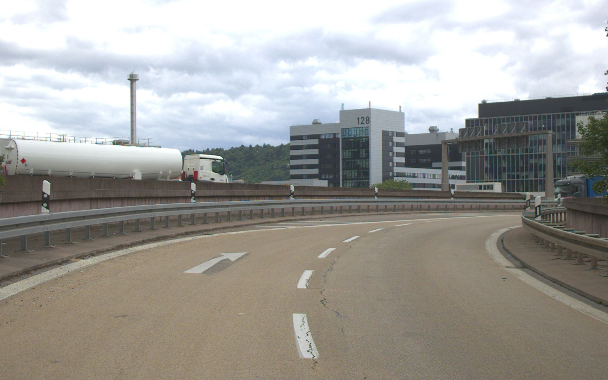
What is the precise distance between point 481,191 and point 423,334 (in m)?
64.6

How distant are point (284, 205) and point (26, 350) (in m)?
30.6

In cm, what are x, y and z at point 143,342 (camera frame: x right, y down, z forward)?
(-145, 142, 992)

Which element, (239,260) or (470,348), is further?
(239,260)

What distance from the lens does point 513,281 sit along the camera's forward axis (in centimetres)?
1786

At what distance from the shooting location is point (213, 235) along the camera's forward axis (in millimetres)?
27349

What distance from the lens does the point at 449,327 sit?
11849 millimetres

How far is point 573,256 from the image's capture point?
22587mm

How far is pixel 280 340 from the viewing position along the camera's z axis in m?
10.3

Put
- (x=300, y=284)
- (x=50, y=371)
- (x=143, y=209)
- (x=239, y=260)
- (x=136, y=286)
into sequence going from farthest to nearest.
1. (x=143, y=209)
2. (x=239, y=260)
3. (x=300, y=284)
4. (x=136, y=286)
5. (x=50, y=371)

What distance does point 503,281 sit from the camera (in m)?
17.8

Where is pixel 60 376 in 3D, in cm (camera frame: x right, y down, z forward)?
(-181, 142, 812)

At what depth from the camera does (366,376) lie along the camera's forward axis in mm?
8581

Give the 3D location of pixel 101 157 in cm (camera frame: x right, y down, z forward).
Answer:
(-1207, -173, 6524)

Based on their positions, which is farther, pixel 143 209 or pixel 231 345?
pixel 143 209

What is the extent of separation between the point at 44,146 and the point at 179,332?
5487 cm

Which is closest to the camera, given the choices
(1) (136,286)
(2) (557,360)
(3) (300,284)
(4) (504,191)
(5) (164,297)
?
(2) (557,360)

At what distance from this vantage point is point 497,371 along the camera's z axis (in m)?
9.06

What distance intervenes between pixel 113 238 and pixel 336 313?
11.3 meters

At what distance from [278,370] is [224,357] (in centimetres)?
68

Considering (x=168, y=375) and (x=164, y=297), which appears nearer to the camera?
(x=168, y=375)

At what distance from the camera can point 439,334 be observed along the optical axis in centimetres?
1118

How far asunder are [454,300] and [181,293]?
3.69 meters
